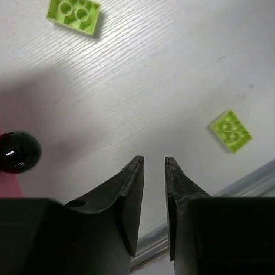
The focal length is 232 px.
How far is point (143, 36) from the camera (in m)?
0.26
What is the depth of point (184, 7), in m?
0.26
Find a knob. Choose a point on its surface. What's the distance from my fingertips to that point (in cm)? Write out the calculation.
Where the fingertips would meet: pixel (153, 161), depth ≈ 14.9 cm
Knob: pixel (16, 152), depth ≈ 15.3 cm
Ahead = object depth − fingertip depth = 15.3 − 14.9 = 0.4 cm
Right of the fingertips ≈ -9.2 cm
Down from the fingertips ≈ -0.6 cm
Total distance = √(ahead² + right² + down²) = √(0.4² + (-9.2)² + (-0.6)²) = 9.2 cm
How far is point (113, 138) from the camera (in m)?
0.28
